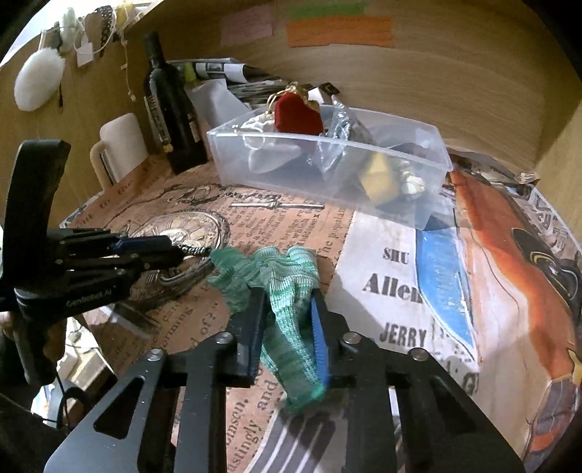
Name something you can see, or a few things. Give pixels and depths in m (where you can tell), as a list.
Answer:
- clear plastic bin (418, 215)
- red pouch (296, 115): 0.216 m
- green knitted glove (280, 283): 0.117 m
- white mug (120, 145): 0.299 m

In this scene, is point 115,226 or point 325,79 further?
point 325,79

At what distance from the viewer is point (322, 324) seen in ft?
0.287

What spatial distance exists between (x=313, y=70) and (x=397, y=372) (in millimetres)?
475

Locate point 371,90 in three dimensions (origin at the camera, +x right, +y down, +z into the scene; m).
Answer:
(0.158, -0.277, 0.323)

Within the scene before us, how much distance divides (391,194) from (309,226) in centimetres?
8.2

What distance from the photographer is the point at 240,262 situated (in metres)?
0.132

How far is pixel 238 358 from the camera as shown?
0.070 metres

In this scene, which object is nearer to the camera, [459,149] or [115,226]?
[115,226]

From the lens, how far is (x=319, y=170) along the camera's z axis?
0.207 meters

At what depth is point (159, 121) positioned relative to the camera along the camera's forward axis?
30.1 cm

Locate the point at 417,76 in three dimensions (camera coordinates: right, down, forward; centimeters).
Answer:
(22.9, -28.5, 25.8)

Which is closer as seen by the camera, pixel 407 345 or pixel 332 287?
pixel 407 345

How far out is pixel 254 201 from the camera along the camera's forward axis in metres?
0.247

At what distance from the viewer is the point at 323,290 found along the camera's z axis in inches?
5.92

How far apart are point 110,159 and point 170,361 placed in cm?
40.9

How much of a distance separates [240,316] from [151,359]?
1.73 inches

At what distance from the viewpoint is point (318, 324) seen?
3.49 inches
